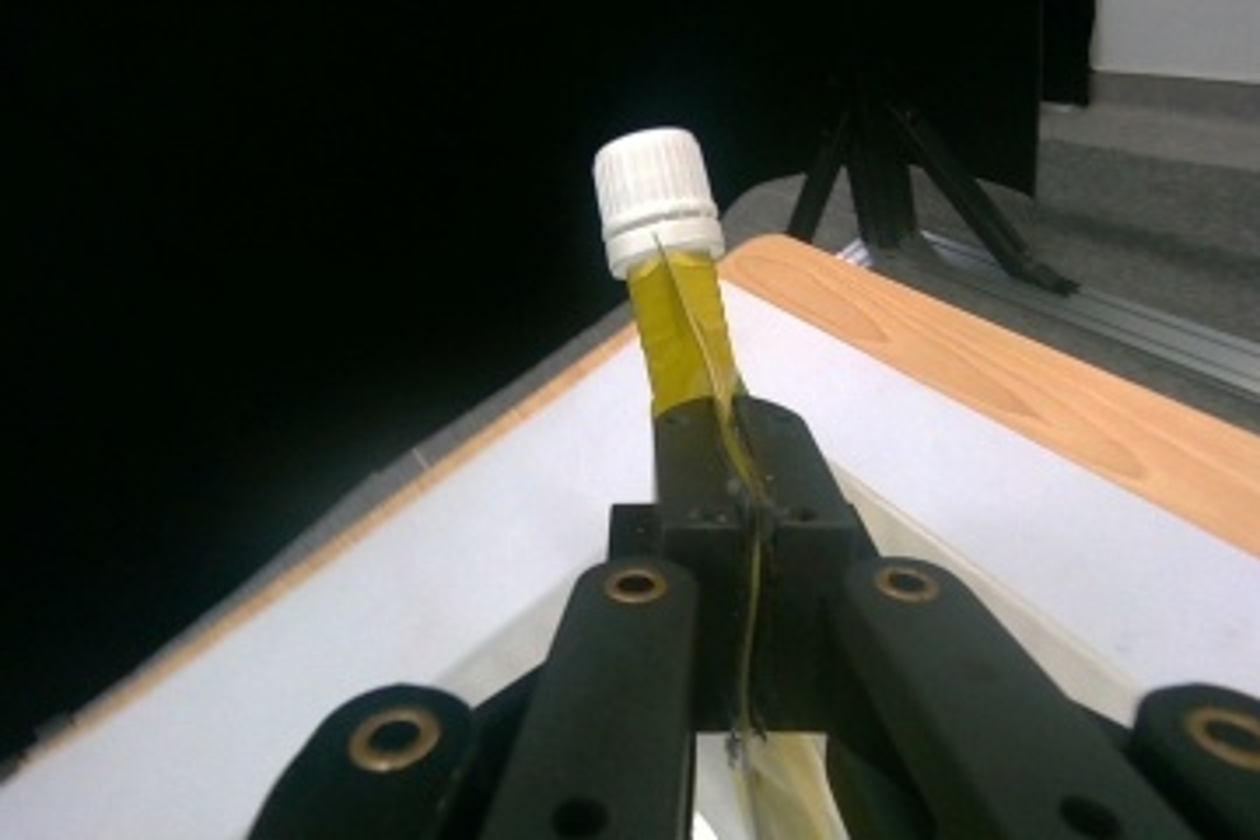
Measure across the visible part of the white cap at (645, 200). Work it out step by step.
Actual size ≈ 1.7 cm
Edge pixels: (599, 211), (709, 187)
Size in pixels = sqrt((709 - 599)^2 + (211 - 187)^2) = 113 px
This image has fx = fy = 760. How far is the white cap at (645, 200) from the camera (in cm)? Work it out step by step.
Distance = focal length * actual size / size in pixels = 760 * 1.7 / 113 = 11.4 cm
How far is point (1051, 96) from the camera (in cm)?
160.0
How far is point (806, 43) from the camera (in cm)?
129.6
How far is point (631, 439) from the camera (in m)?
0.40
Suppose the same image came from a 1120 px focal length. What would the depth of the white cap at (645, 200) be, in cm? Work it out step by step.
Distance = focal length * actual size / size in pixels = 1120 * 1.7 / 113 = 16.8 cm
